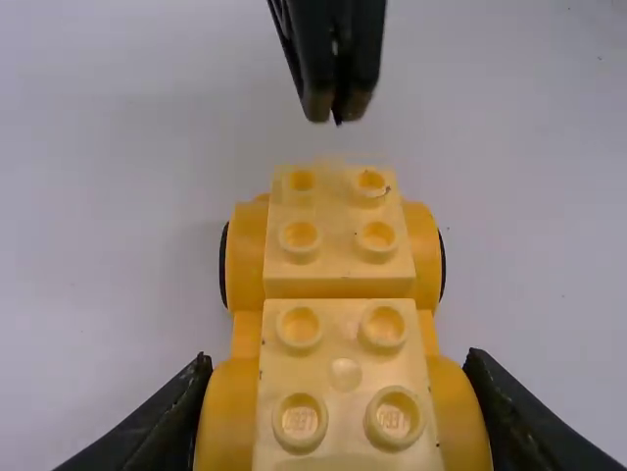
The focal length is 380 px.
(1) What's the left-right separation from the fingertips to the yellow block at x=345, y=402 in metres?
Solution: 0.004 metres to the right.
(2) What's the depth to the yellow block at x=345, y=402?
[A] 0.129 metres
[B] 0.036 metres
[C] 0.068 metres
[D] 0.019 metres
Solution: [C]
